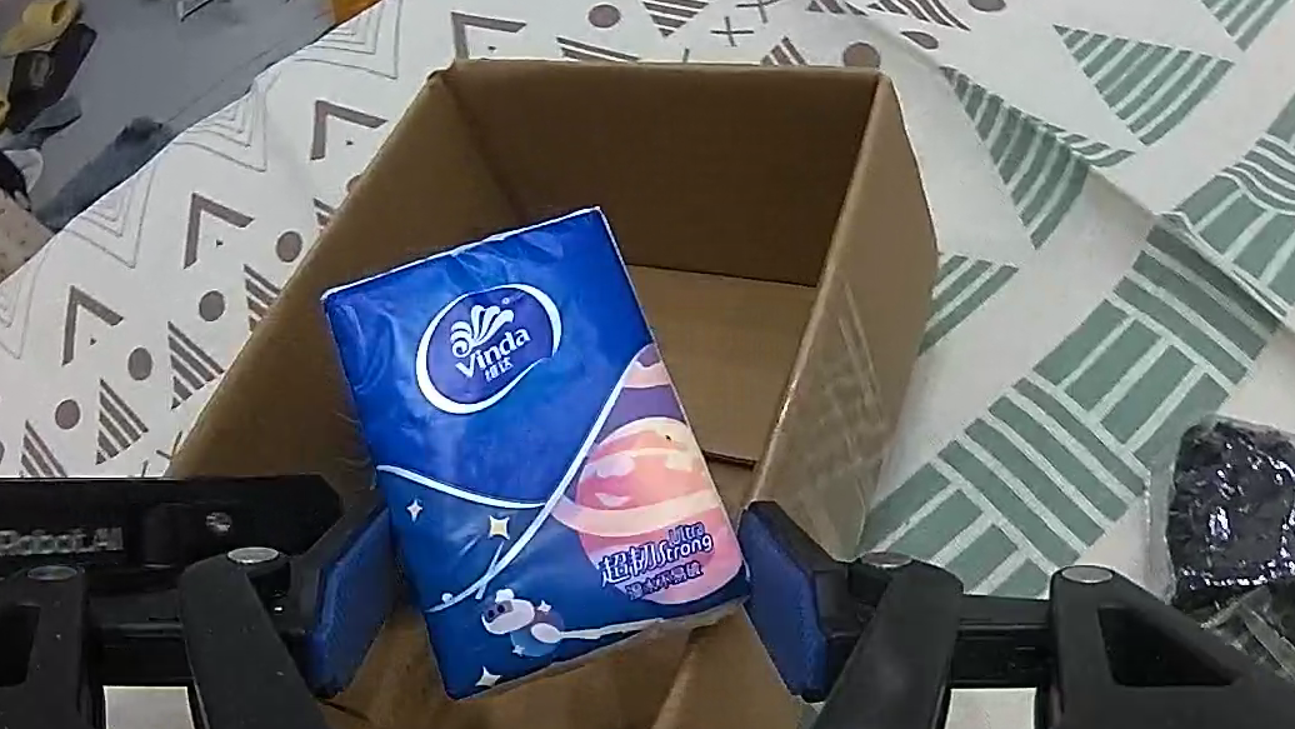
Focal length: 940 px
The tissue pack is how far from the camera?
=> 13.0 centimetres from the camera.
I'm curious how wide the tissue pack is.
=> Just about 4.5 centimetres.
